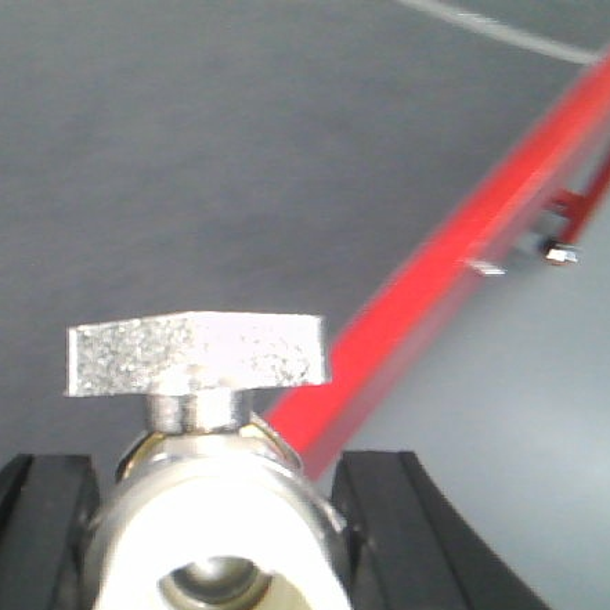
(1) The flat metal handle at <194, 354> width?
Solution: The real-world width of the flat metal handle at <194, 354> is close to 13 millimeters.
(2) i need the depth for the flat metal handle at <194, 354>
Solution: Measured from the camera, the flat metal handle at <194, 354> is 107 millimeters away.
